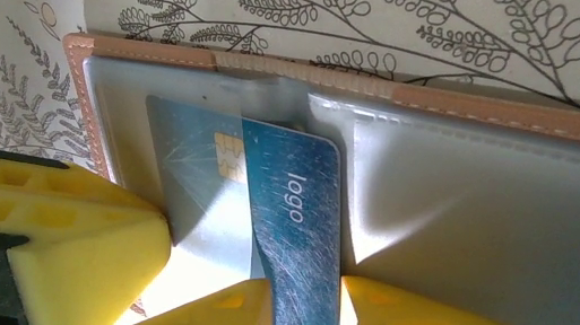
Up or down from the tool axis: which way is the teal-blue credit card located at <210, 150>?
Shift up.
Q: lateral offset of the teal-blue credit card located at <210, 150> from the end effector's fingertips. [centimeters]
Just about 2.2 centimeters left.
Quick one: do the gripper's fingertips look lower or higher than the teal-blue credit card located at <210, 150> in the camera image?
In the camera image, the gripper's fingertips appear lower than the teal-blue credit card located at <210, 150>.
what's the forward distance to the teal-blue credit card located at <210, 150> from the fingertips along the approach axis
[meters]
It's 0.020 meters.
